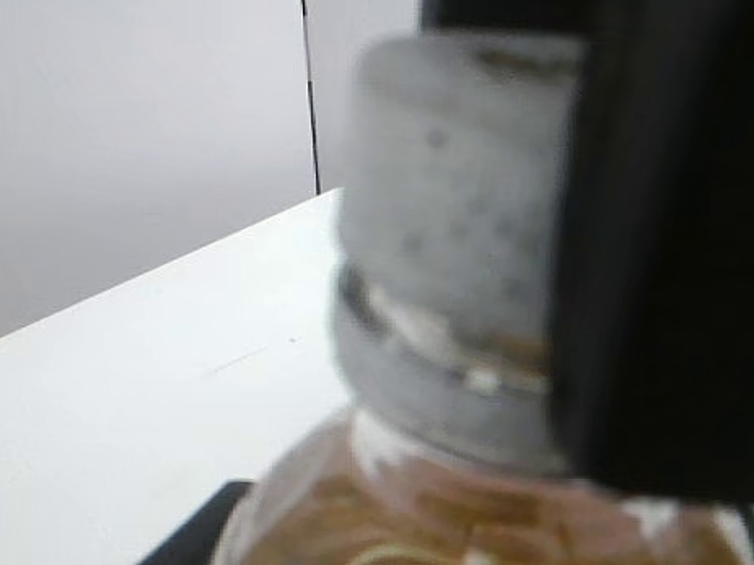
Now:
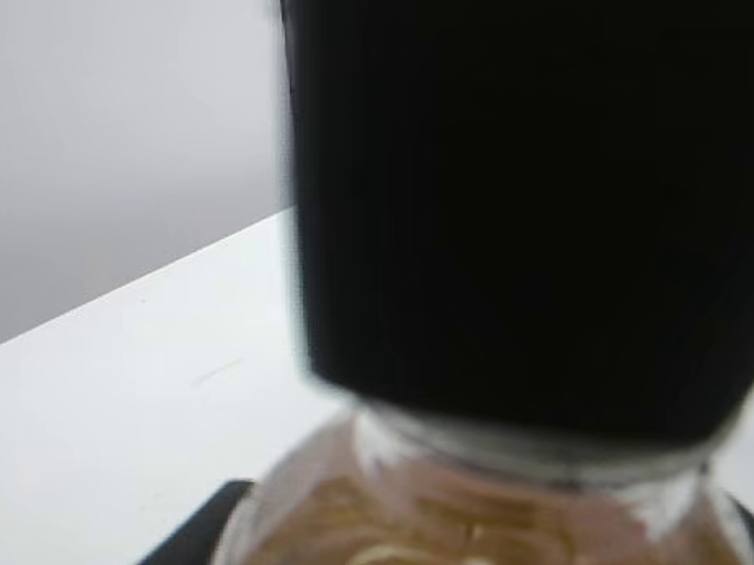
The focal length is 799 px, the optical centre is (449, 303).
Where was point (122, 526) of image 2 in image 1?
[126, 520]
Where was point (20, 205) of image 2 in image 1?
[29, 197]
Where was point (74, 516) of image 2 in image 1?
[77, 509]
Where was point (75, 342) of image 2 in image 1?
[82, 334]
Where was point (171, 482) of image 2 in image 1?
[176, 477]
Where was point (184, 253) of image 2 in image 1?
[192, 247]
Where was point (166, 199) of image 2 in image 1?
[175, 193]
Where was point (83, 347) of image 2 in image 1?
[90, 339]
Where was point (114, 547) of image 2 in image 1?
[118, 541]
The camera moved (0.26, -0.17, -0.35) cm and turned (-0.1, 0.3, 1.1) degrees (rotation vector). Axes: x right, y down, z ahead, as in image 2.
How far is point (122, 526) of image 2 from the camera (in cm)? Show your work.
Same point in image 1: (126, 520)
Lens distortion: small
Without the rotation = (126, 520) rotated by (0.1, -0.3, -1.1) degrees = (126, 525)
Disparity in x = 126 - 122 = 4 px, too small to triangulate
Depth ≈ 32.3 cm
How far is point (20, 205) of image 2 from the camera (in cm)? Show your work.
Same point in image 1: (29, 197)
Lens distortion: small
Without the rotation = (29, 197) rotated by (0.1, -0.3, -1.1) degrees = (22, 203)
Disparity in x = 22 - 20 = 2 px, too small to triangulate
Depth ≈ 56.8 cm
